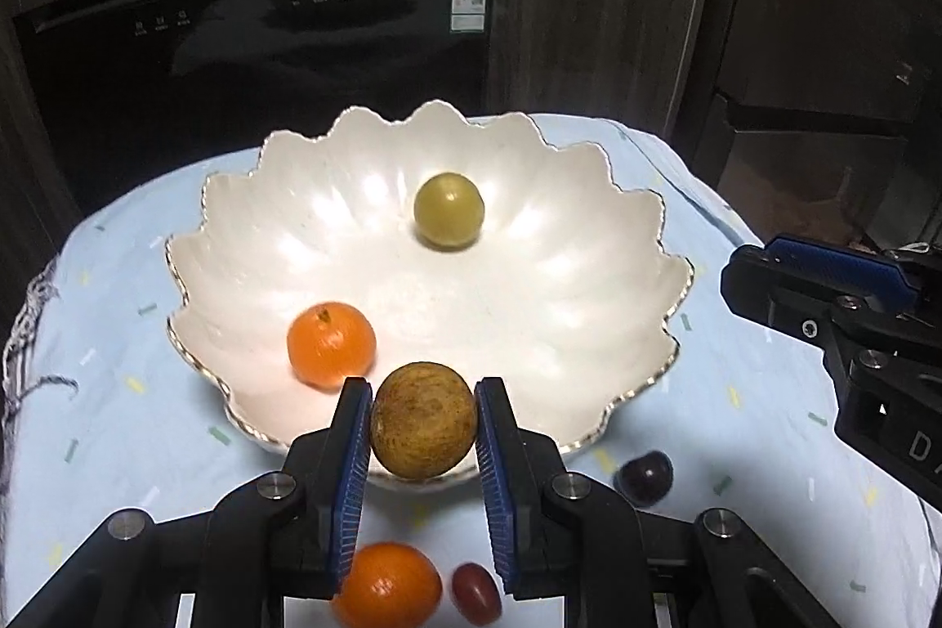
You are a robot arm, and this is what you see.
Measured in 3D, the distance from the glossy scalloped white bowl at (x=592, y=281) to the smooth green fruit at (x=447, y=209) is 102 mm.
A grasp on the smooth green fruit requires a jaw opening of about 46 mm.
